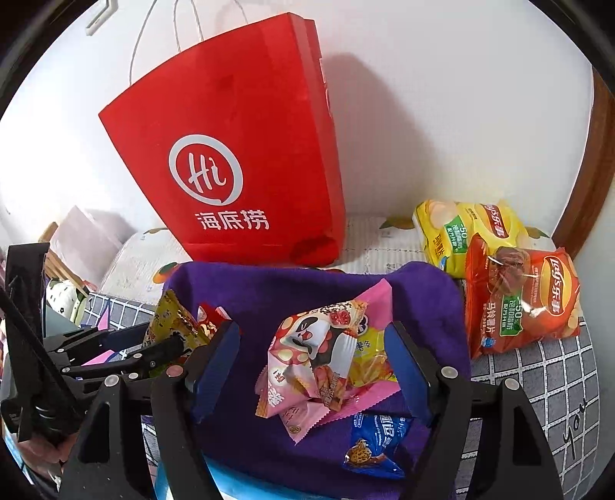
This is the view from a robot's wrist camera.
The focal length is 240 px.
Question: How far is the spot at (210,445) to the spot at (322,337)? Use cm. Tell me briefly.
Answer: approx 17.3 cm

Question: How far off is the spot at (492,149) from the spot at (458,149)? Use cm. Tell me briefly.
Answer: Looks like 6.0 cm.

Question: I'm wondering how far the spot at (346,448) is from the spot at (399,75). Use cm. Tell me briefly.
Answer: It comes to 38.7 cm.

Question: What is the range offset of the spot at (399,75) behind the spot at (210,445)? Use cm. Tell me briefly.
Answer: Approximately 2.6 cm.

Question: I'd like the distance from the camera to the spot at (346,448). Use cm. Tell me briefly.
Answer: 16.0 cm from the camera.

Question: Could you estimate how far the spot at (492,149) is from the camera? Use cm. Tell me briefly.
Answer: Close to 23.6 cm.

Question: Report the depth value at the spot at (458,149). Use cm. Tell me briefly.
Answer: It's roughly 25.4 cm from the lens.

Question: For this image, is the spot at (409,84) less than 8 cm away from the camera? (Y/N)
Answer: N

